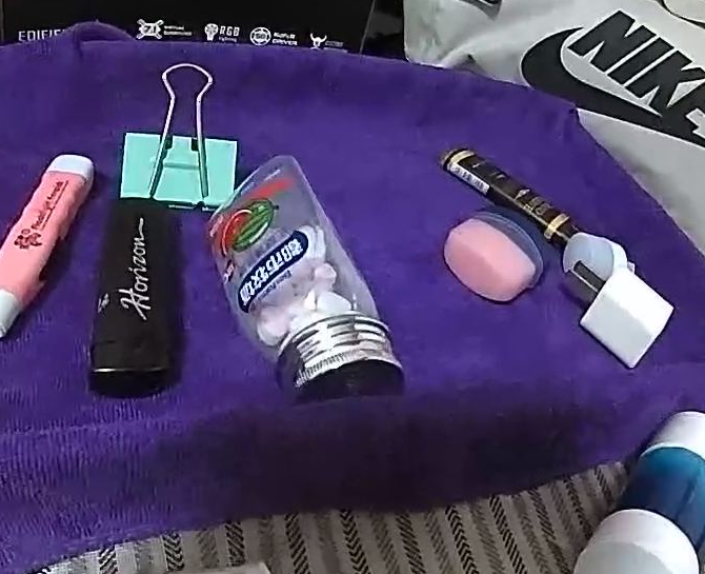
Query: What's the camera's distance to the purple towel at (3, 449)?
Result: Close to 0.108 m.
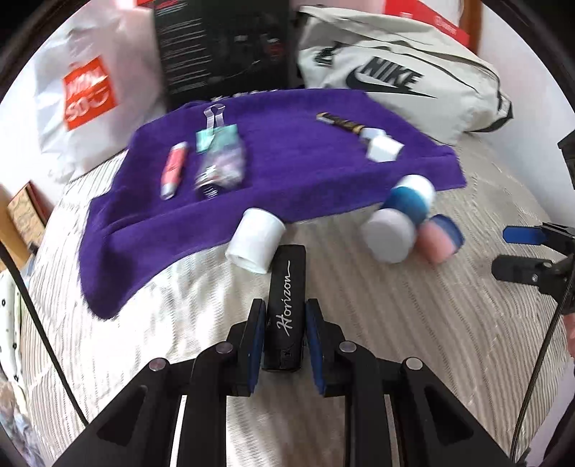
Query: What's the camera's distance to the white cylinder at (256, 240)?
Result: Close to 0.130 m.
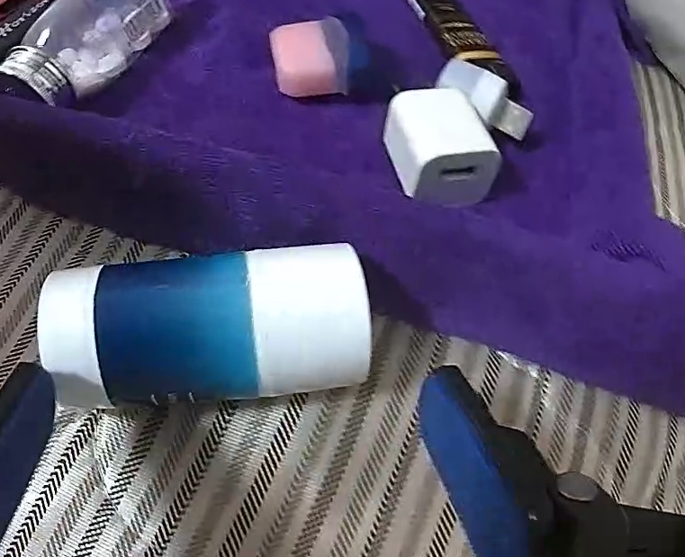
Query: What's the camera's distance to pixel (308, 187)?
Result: Close to 0.134 m.
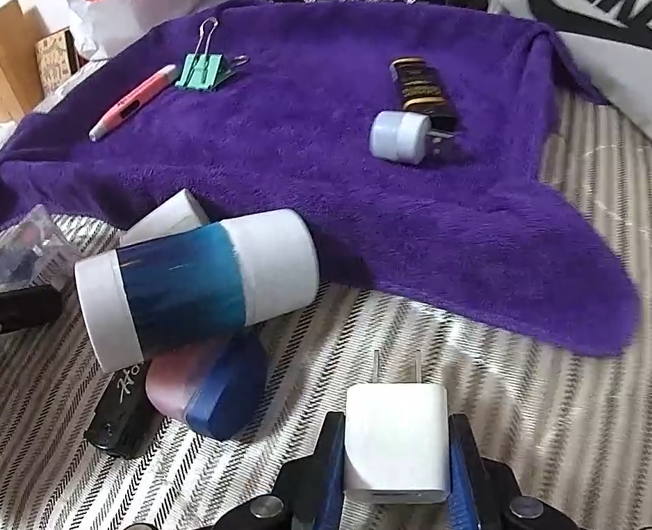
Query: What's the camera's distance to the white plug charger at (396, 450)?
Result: Close to 0.094 m.
